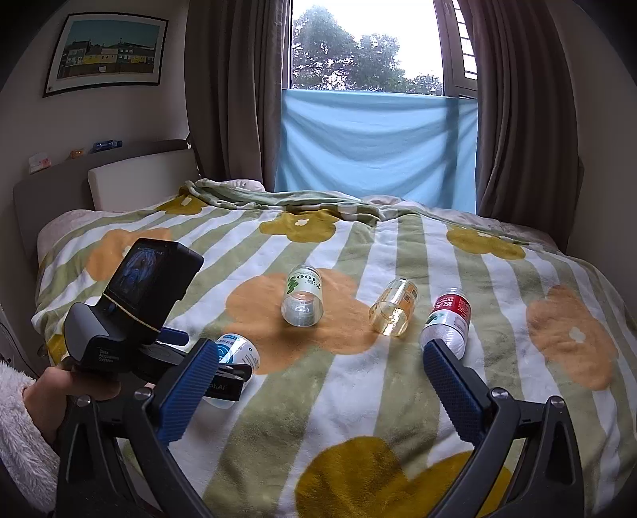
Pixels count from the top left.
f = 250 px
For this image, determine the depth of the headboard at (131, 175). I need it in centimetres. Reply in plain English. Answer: It's roughly 83 cm from the lens.
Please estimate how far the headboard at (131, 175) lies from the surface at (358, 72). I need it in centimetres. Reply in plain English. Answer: About 125 cm apart.
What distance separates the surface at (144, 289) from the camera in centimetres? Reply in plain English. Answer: That's 13 cm.
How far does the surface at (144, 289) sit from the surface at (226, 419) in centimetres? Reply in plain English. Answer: That's roughly 17 cm.
